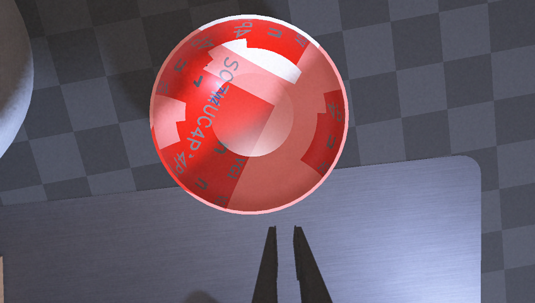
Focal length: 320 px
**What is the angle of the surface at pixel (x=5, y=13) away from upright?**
16°

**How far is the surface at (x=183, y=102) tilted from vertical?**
42°

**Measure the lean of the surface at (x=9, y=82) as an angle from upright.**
15°

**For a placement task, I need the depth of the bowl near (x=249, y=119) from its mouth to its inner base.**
37 millimetres

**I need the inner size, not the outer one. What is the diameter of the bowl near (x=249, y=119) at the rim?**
104 millimetres

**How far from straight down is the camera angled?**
10°

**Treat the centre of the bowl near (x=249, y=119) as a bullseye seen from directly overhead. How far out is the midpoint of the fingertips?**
51 millimetres

